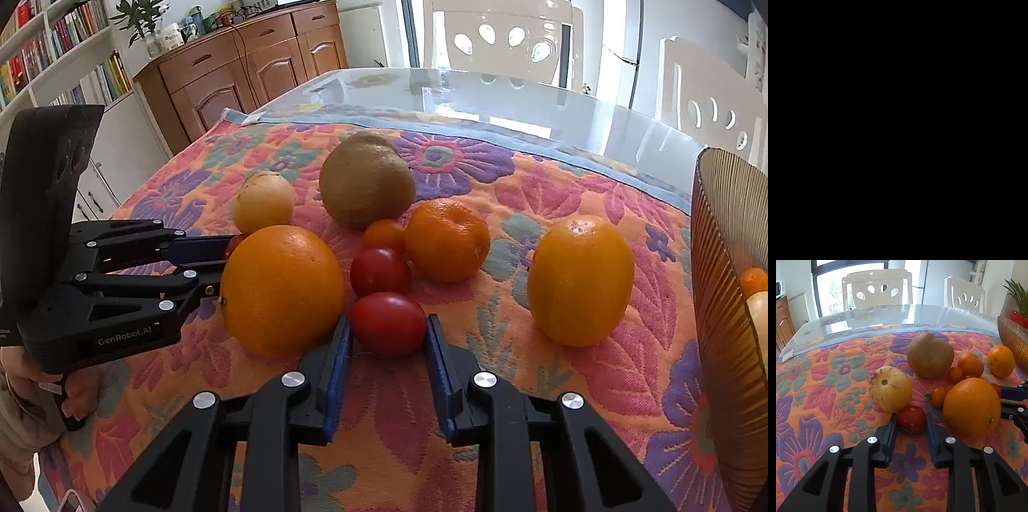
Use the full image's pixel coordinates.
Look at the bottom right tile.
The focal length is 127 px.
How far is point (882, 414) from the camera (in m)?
0.129
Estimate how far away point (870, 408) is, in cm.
13.2
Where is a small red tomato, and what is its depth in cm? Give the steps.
Position in the image: (912, 418)
Edge pixels: (898, 419), (926, 419)
Apparent size = 926 − 898 = 28 px
Physical size ≈ 2.6 cm
Depth = focal length × physical size ÷ apparent size = 127 × 2.6 ÷ 28 = 11.8 cm
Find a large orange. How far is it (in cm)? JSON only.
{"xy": [972, 407], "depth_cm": 9.1}
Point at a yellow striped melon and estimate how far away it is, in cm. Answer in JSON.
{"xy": [891, 388], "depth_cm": 10.8}
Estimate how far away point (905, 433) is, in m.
0.118
